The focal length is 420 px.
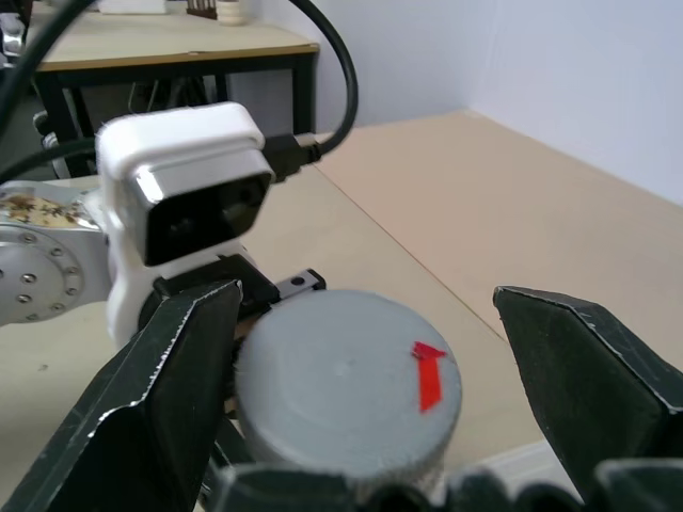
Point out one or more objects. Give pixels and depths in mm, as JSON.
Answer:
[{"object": "grey ribbed lid", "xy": [347, 385], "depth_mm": 83}]

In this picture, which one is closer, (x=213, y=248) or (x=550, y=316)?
(x=550, y=316)

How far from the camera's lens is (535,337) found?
8.4 cm

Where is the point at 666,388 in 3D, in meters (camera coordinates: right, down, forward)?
(0.047, 0.018, 0.058)

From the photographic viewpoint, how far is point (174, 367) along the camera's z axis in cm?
6.4

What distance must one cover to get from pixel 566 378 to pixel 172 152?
107mm

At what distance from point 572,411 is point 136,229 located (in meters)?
0.12

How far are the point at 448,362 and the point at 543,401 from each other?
0.063ft

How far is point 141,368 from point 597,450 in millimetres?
73

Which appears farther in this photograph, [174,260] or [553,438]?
[174,260]

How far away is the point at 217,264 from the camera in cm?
16.3

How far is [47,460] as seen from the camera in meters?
0.05

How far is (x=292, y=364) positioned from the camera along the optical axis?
0.09m

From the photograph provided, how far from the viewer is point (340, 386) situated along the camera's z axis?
0.273ft

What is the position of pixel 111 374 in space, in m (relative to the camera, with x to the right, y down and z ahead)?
(-0.033, 0.017, 0.061)

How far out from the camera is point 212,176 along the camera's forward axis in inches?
4.67

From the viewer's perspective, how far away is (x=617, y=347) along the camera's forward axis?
6.5 cm

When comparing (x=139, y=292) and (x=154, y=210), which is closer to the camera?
(x=154, y=210)
